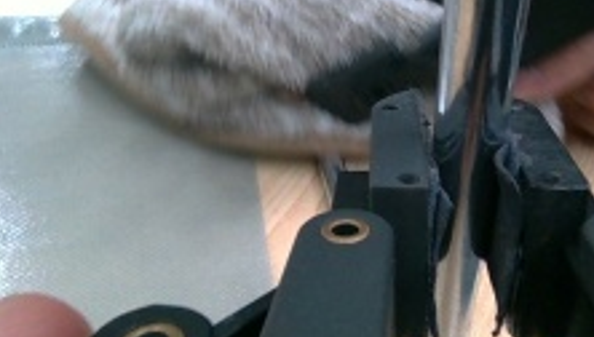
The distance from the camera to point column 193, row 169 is 24 centimeters.
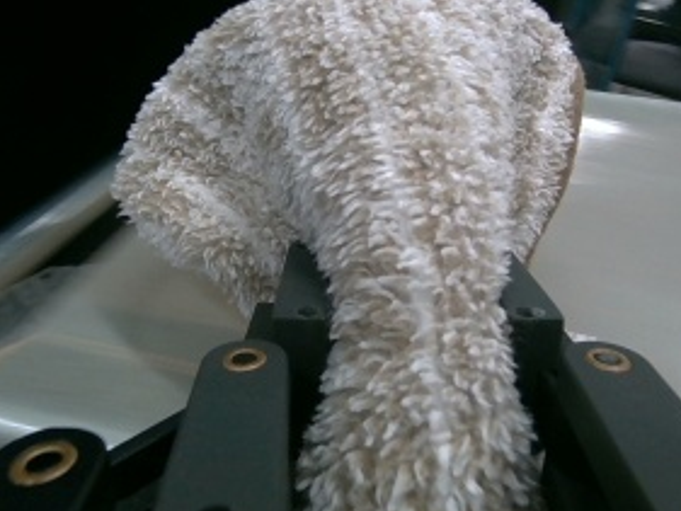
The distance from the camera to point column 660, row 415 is 6 centimeters.
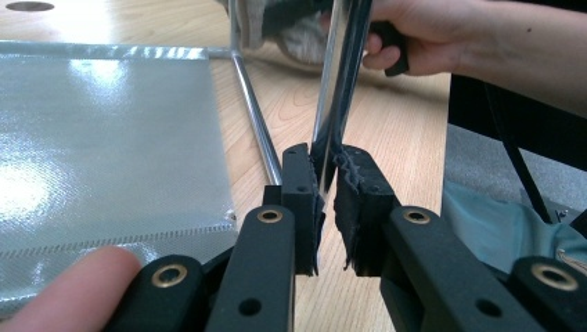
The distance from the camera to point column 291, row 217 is 7 centimeters.
